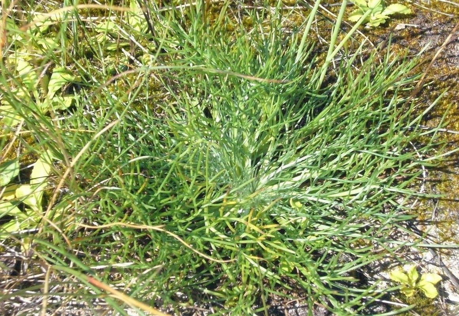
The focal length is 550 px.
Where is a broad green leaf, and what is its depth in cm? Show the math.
Pixel: (59, 80)
Edges: (46, 97), (66, 70)
Size in pixels = sqrt((66 - 46)^2 + (97 - 70)^2) = 34 px
Actual size ≈ 2.9 cm
Depth = focal length * actual size / size in pixels = 550 * 2.9 / 34 = 46.9 cm
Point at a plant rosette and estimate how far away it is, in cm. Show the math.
Pixel: (416, 281)
Edges: (389, 273), (437, 291)
Size in pixels = sqrt((437 - 389)^2 + (291 - 273)^2) = 51 px
Actual size ≈ 4.0 cm
Depth = focal length * actual size / size in pixels = 550 * 4.0 / 51 = 43.1 cm
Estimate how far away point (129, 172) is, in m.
0.427
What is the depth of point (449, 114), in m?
0.482
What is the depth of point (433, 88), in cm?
48.9
